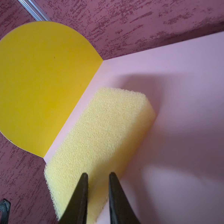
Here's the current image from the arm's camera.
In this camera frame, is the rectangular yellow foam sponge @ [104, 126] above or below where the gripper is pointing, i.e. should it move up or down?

Up

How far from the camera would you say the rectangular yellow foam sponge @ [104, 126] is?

About 11.2 cm

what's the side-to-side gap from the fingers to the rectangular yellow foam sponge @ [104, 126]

Right: 0.8 cm

